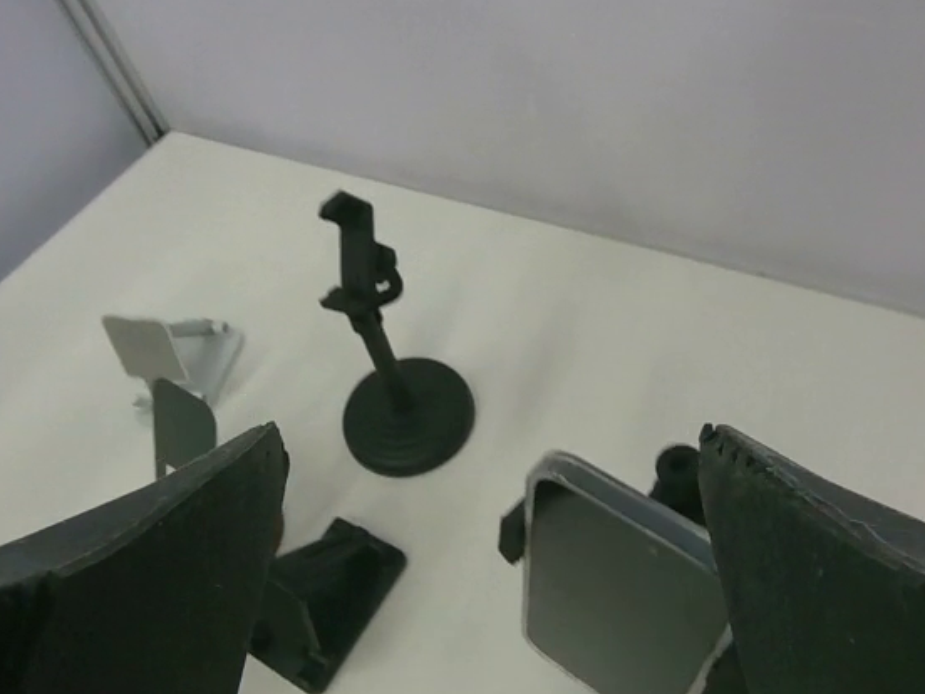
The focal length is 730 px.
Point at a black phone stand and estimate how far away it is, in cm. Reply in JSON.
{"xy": [330, 580], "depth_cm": 49.2}
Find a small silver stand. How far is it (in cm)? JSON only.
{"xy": [158, 342], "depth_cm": 59.7}
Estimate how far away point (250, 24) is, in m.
0.735
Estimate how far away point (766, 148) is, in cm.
57.5
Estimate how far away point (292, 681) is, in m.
0.492
